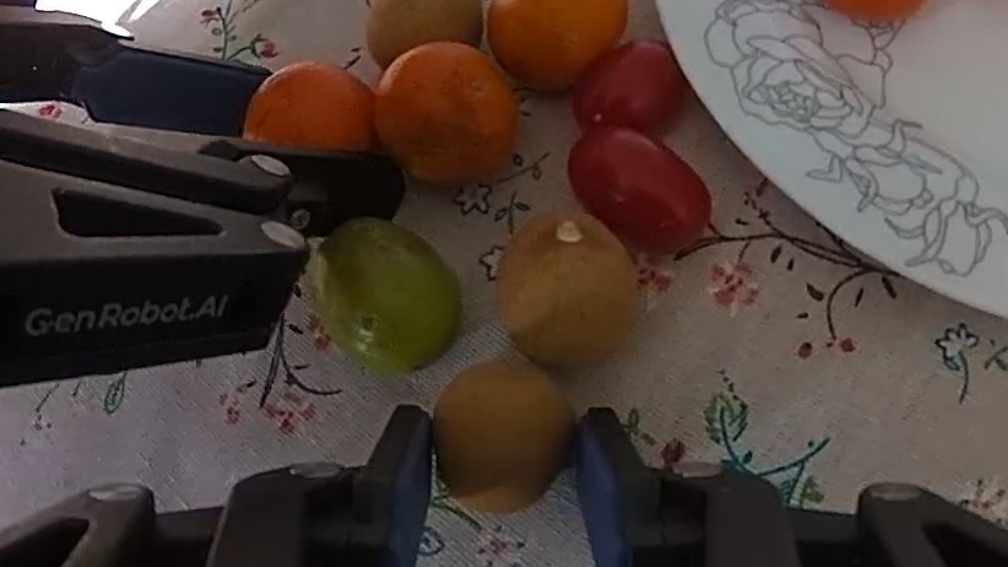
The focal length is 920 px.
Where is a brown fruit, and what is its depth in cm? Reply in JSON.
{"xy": [503, 432], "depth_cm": 13.5}
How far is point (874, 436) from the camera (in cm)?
15.7
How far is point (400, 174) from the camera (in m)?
0.199
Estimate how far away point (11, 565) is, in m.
0.073
